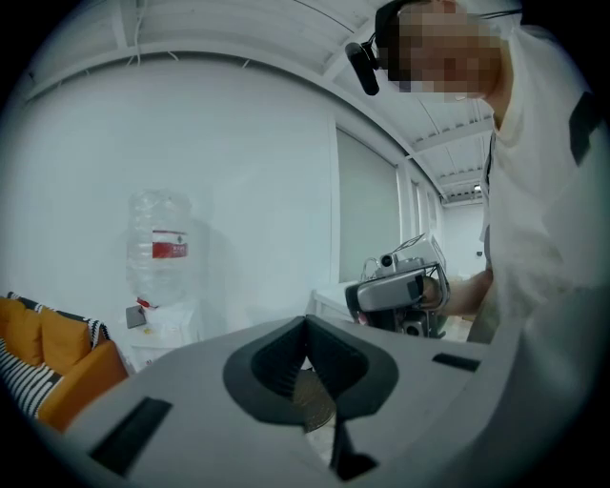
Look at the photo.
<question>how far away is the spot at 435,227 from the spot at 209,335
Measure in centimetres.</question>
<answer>440.8</answer>
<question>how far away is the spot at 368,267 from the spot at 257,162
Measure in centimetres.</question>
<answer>128.7</answer>
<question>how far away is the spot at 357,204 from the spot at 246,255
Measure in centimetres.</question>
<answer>126.0</answer>
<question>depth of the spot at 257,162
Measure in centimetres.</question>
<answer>83.9</answer>
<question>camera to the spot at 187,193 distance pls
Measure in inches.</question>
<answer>25.4</answer>
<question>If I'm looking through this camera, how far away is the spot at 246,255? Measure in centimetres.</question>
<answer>80.3</answer>
